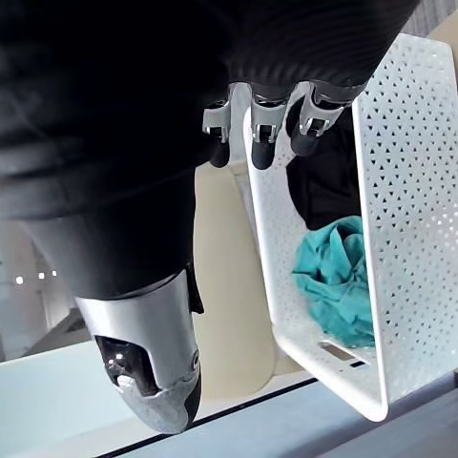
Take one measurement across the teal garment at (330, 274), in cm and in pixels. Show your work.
Actual size ≈ 15.2 cm
Opposite edges: (325, 227), (337, 337)
Apparent size = √((337 − 325)² + (337 − 227)²) = 111 px
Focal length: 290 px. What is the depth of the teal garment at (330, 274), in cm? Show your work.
Depth = focal length × actual size ÷ apparent size = 290 × 15.2 ÷ 111 = 39.7 cm
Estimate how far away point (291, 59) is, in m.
0.07
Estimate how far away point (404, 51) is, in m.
0.25
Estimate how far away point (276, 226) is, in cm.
45.9
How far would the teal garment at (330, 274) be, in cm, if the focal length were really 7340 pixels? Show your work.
Depth = focal length × actual size ÷ apparent size = 7340 × 15.2 ÷ 111 = 1005.1 cm
